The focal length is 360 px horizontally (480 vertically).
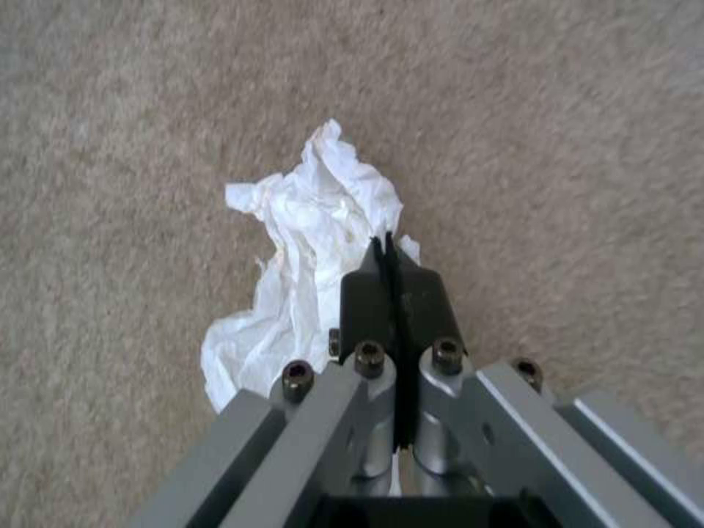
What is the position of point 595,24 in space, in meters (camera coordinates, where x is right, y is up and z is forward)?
(0.102, 0.076, 0.149)

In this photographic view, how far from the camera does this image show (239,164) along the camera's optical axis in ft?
0.590

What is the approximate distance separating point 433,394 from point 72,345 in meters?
0.193

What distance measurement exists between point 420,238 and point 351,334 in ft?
0.210

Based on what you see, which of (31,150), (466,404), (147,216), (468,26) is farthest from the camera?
(31,150)

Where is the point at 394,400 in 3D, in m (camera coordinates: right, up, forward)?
(0.010, -0.026, 0.089)

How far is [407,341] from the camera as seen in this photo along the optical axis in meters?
0.097

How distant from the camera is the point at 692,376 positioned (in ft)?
0.393

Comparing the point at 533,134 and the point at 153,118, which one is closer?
the point at 533,134

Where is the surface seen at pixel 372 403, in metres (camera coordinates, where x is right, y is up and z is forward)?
(0.005, -0.025, 0.084)

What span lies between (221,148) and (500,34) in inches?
5.51

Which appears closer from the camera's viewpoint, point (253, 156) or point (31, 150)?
point (253, 156)

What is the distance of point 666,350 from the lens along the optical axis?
12.3 centimetres

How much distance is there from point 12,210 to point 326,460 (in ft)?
0.835

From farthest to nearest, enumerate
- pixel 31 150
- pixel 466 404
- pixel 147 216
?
pixel 31 150 → pixel 147 216 → pixel 466 404

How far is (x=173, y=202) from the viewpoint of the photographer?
0.186 m

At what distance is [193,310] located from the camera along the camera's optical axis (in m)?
0.171

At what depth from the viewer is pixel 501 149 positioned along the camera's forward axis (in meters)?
0.149

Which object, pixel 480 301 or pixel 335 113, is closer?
pixel 480 301

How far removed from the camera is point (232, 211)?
0.577 feet

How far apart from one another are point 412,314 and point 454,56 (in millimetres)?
105

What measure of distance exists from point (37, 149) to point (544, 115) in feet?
0.928

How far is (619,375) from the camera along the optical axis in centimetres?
12.5
